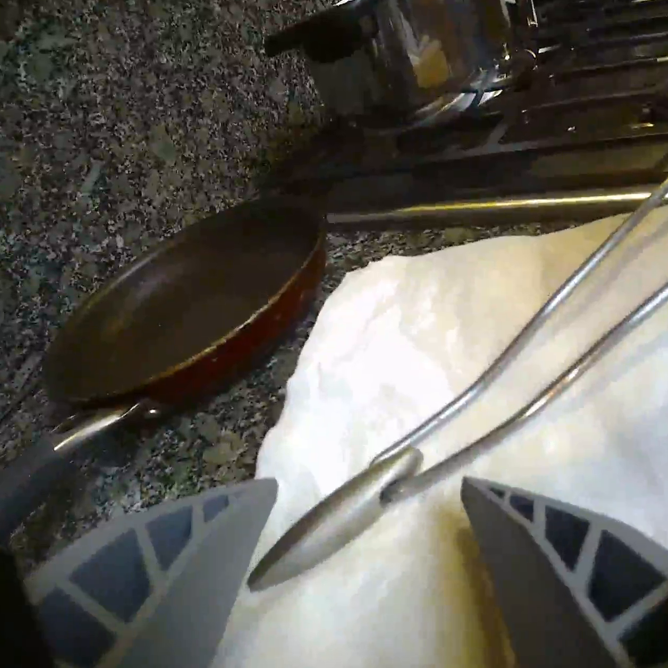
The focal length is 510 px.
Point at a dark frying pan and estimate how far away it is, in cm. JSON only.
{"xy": [190, 303], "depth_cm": 36.5}
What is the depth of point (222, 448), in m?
0.25
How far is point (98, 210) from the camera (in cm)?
42.2
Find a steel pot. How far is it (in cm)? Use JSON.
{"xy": [423, 19], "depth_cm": 33.4}
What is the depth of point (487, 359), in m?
0.16
